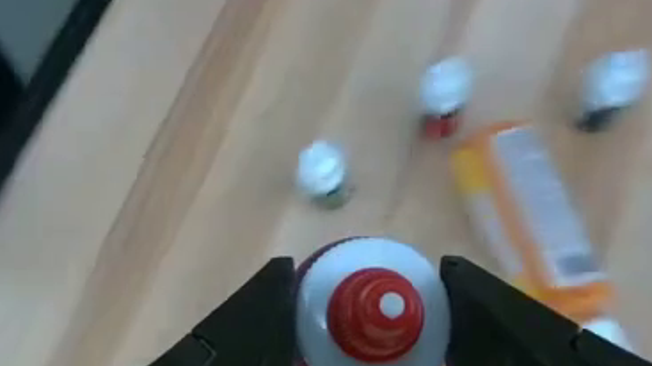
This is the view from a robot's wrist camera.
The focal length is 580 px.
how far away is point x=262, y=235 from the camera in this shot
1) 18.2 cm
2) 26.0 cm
2)
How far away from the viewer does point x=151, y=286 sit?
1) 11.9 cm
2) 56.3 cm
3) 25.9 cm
3)
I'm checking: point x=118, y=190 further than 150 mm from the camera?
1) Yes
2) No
1)
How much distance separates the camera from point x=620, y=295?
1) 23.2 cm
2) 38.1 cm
1)
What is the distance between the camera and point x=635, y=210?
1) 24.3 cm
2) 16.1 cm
1)
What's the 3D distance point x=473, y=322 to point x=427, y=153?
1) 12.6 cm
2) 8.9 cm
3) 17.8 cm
3)
